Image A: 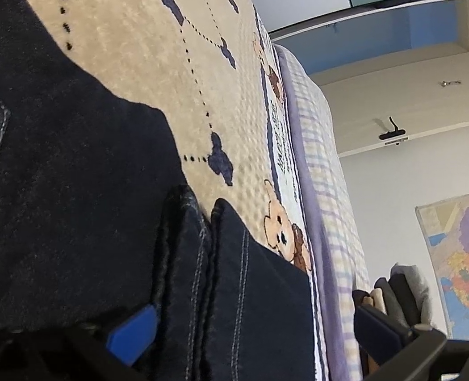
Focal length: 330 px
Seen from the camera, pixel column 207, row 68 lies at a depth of 0.415 m.
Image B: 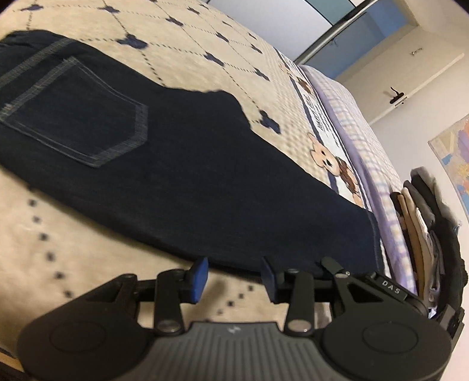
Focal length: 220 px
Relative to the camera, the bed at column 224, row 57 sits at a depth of 0.501 m.
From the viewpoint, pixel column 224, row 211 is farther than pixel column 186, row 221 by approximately 0.030 m.
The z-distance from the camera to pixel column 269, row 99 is 0.496 m.
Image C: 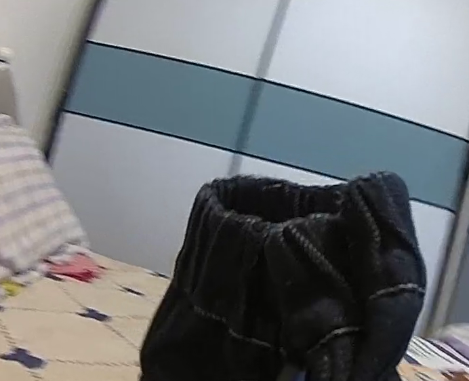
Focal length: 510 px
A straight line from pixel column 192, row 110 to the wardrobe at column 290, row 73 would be 0.392 m long.
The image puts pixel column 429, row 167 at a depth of 1.828 m.
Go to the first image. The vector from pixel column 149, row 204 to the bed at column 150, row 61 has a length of 0.152 m.
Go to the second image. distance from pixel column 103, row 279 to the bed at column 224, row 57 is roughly 0.554 m
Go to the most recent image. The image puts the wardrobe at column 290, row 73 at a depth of 1.888 m.
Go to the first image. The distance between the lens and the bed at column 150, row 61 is 0.268 m.
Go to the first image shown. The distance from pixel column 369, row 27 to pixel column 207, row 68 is 3.412 m.
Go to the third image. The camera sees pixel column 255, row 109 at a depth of 1.888 m.
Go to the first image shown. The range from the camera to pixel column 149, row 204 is 0.178 m.
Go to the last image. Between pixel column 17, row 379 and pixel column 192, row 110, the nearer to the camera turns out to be pixel column 17, row 379.
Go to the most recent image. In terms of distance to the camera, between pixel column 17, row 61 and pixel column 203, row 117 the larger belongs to pixel column 203, row 117.
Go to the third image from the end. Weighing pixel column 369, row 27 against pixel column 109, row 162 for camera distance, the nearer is pixel column 109, row 162.
